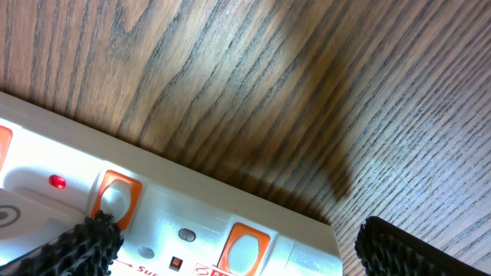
Is the red light inside 100 mm of the manipulator's finger tips? True or false?

True.

